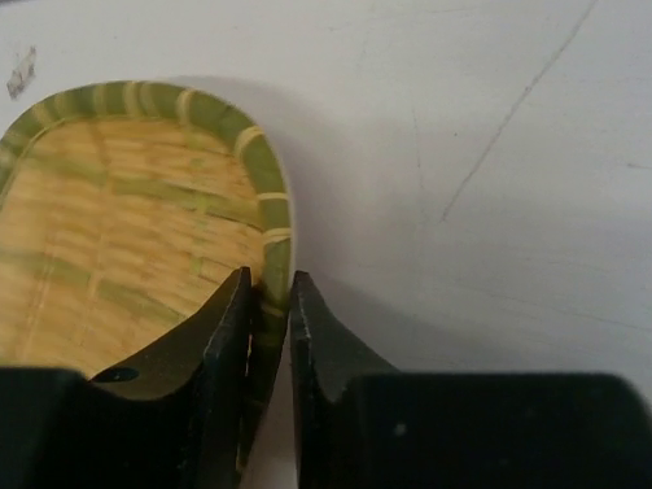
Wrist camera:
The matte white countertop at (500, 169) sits 13.9 centimetres from the camera.
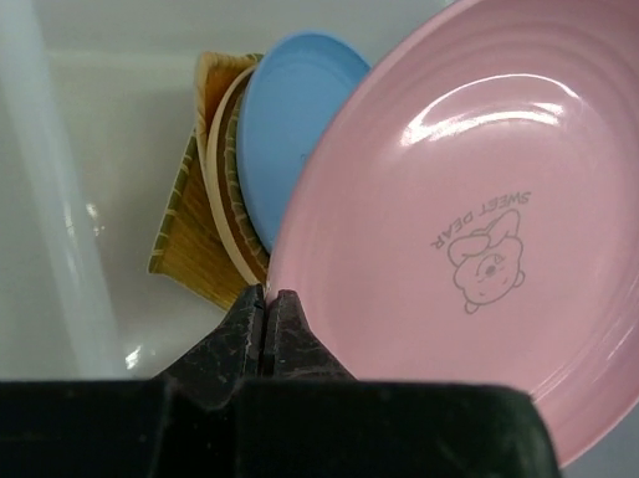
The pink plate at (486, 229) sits 18.3 centimetres from the camera.
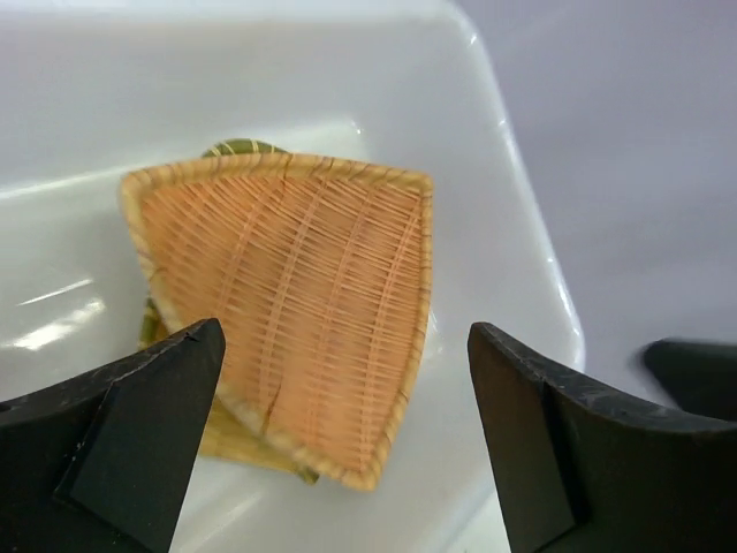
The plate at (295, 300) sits 27.5 centimetres from the camera.
